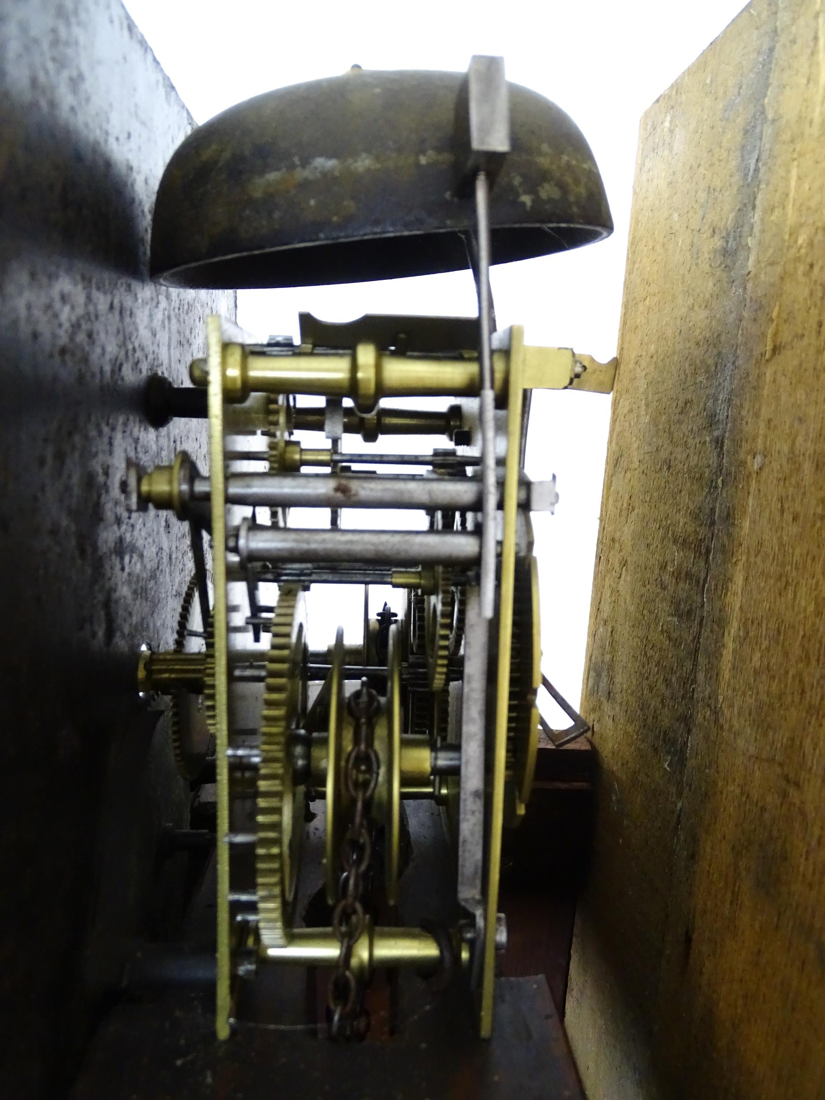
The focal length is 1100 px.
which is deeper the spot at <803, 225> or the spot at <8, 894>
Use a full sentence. Of the spot at <803, 225> and the spot at <8, 894>, the one farther from the camera is the spot at <803, 225>.
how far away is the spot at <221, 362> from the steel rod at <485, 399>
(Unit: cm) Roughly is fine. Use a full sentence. The direct distance between the steel rod at <485, 399> and the spot at <221, 362> works out to 6 centimeters.
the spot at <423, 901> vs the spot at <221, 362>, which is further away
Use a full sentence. Depth comparison of the spot at <423, 901> and the spot at <221, 362>: the farther is the spot at <423, 901>.
